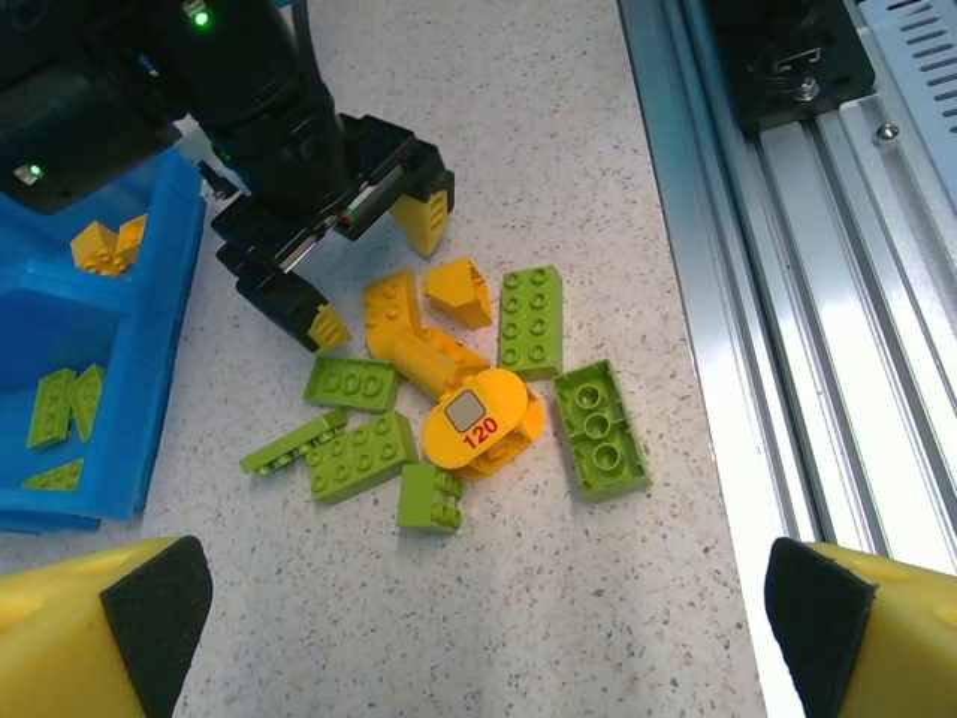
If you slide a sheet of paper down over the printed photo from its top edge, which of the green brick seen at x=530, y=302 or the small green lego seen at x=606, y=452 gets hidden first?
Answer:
The green brick.
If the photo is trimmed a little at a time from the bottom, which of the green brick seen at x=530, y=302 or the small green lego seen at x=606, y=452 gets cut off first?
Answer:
The small green lego.
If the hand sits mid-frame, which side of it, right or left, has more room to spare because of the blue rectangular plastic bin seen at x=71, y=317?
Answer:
Right.
